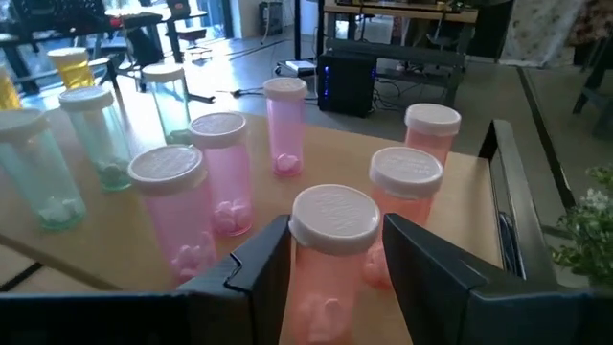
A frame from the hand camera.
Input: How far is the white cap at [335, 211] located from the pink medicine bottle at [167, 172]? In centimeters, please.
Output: 6.2 cm
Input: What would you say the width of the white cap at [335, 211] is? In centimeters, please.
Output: 2.6 cm
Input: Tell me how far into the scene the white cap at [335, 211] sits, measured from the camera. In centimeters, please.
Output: 9.5 cm
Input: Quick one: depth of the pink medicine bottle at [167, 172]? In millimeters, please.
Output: 110 mm
